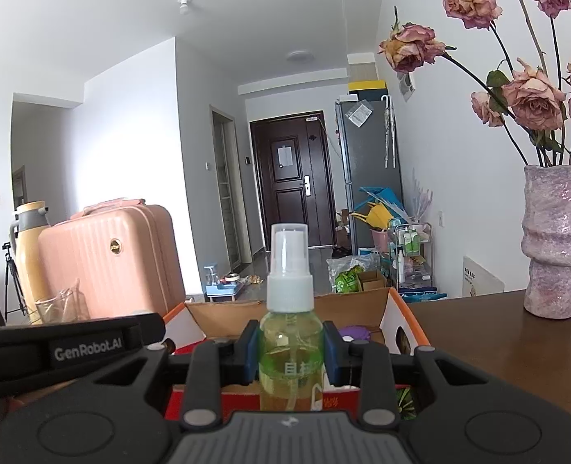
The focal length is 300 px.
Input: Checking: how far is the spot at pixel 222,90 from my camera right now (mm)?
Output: 3749 millimetres
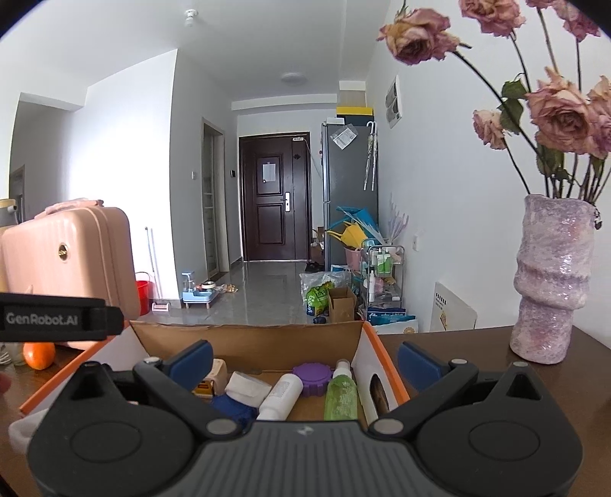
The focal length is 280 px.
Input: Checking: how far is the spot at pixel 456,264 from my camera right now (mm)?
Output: 1098 millimetres
